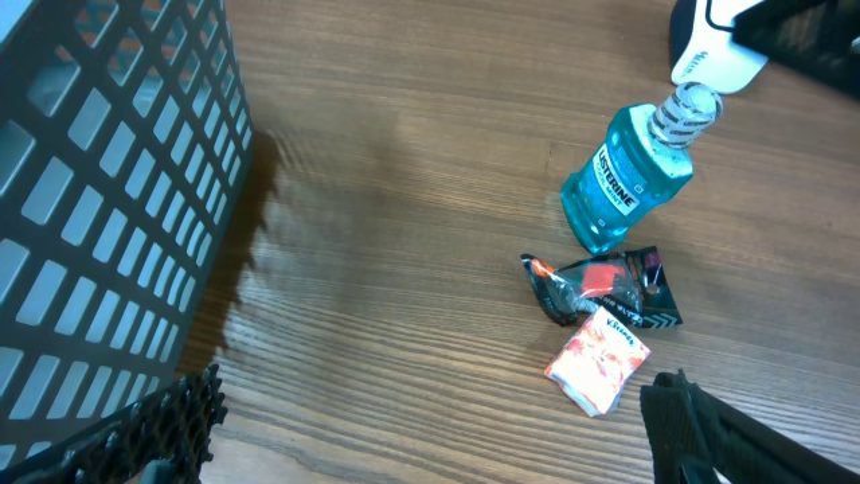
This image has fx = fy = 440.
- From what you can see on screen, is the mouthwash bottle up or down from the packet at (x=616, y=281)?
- Up.
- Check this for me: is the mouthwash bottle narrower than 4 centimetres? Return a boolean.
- False
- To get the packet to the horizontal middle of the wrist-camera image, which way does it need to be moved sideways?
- Left.
